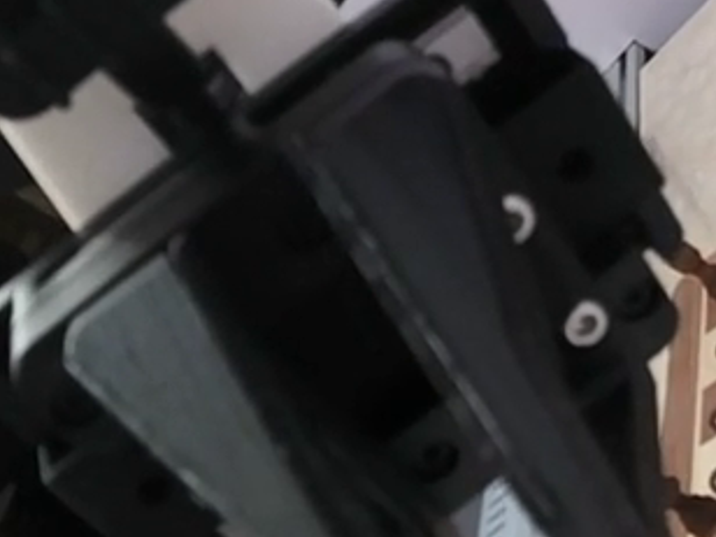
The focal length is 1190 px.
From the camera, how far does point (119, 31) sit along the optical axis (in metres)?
0.137

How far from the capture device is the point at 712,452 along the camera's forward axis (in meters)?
0.461

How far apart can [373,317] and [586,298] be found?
3.1 cm

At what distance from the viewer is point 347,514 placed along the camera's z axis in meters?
0.129

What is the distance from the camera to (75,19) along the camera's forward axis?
5.26 inches

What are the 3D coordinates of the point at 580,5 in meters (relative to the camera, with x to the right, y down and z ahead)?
(0.163, -0.194, 0.850)

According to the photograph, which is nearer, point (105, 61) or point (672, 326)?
point (105, 61)

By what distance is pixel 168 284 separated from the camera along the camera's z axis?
0.480ft

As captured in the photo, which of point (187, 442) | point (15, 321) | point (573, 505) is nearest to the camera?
point (573, 505)

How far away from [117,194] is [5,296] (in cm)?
2.3

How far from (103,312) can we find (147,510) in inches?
1.64

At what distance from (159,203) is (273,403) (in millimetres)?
39

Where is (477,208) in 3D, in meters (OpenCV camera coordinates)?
(0.014, -0.007, 0.134)

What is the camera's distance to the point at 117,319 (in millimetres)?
147

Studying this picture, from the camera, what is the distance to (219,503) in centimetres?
12.8

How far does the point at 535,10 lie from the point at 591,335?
0.047 metres

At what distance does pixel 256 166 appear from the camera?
0.154 metres

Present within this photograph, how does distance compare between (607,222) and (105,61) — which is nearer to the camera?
(105,61)

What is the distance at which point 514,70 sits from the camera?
0.174m

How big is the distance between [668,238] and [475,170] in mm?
64

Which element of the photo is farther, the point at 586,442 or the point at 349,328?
the point at 349,328

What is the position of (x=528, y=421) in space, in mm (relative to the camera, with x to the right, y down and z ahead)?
(17, 15, 118)

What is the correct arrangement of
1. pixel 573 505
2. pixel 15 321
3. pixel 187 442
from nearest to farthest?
pixel 573 505
pixel 187 442
pixel 15 321
